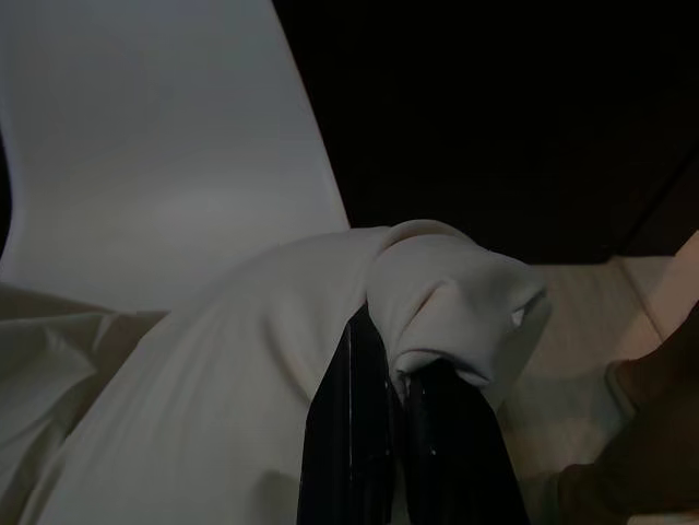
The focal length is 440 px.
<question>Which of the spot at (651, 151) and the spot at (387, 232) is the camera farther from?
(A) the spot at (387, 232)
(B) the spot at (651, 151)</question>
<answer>B</answer>
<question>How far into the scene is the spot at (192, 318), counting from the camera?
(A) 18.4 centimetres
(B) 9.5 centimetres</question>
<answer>A</answer>
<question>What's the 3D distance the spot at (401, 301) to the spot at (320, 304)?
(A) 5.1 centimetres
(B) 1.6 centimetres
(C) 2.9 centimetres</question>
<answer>A</answer>
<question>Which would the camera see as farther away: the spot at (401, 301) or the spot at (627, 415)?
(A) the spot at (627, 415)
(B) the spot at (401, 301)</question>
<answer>A</answer>
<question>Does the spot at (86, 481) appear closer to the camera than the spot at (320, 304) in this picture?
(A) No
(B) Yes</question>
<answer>A</answer>
